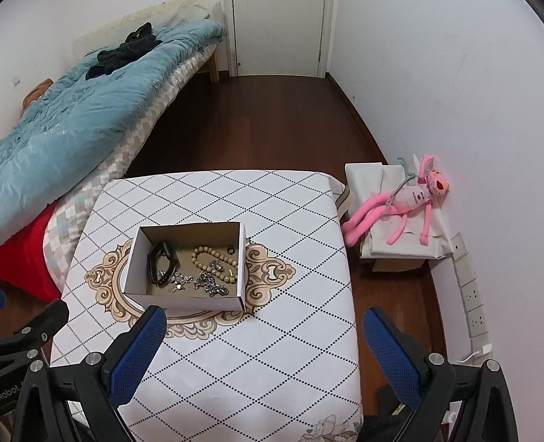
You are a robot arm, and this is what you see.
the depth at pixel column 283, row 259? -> 39.7 centimetres
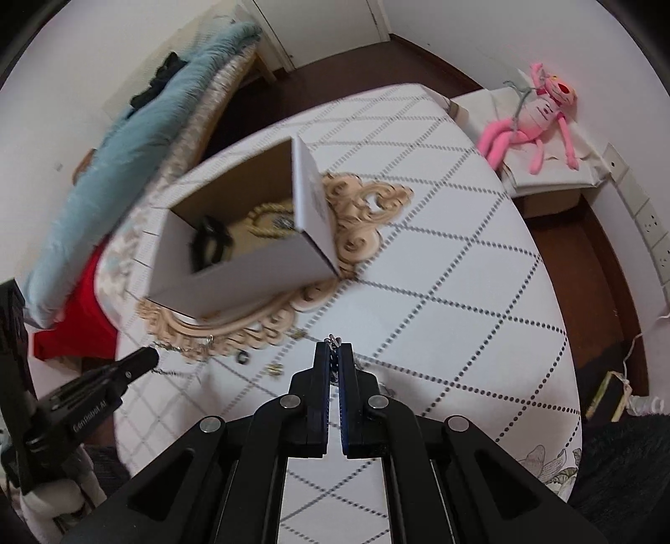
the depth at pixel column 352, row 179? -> 25.5 centimetres
